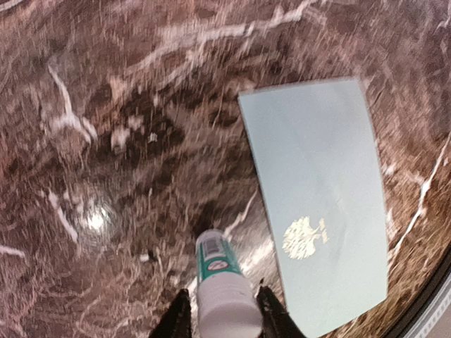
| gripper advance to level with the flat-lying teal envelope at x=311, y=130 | 10.3 centimetres. |
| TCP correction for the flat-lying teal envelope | Right 6.4 centimetres, up 4.5 centimetres. |
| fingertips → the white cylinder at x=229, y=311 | 1.8 centimetres. |
